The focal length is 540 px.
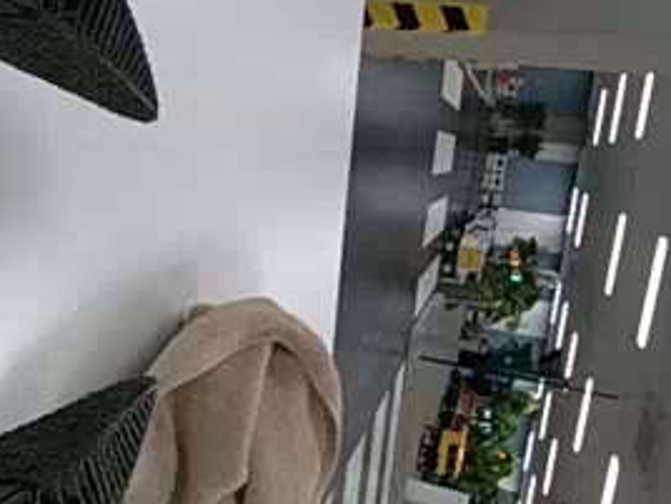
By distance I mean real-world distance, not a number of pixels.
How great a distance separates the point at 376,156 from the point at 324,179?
11.859ft

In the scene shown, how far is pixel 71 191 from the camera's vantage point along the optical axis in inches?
10.48

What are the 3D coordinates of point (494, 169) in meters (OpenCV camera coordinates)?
(4.131, -2.141, 13.795)

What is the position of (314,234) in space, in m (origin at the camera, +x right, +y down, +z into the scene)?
(-0.021, -0.018, 0.566)

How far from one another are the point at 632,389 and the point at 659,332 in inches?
39.00

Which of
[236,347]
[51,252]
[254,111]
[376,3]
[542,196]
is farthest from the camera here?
[542,196]

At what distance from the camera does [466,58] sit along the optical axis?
2608 millimetres

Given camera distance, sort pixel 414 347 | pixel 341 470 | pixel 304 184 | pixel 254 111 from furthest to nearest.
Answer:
pixel 414 347 > pixel 341 470 > pixel 304 184 > pixel 254 111

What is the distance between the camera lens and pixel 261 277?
0.47 meters

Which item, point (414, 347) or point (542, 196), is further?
point (542, 196)

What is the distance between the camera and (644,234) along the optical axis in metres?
6.66

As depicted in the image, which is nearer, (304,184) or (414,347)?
(304,184)

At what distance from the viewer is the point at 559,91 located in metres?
12.76

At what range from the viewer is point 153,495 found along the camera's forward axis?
31.5 centimetres

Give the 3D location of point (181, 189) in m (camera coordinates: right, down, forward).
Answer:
(-0.096, -0.040, 0.349)

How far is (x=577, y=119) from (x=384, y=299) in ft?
33.25

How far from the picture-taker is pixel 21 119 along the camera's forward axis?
0.24 m

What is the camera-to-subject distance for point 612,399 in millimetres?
6929

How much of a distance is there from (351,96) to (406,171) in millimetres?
4744

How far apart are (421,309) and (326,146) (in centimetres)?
703.5

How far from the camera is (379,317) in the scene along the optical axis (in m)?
4.97

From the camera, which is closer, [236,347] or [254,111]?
[236,347]

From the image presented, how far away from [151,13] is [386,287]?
4871 mm
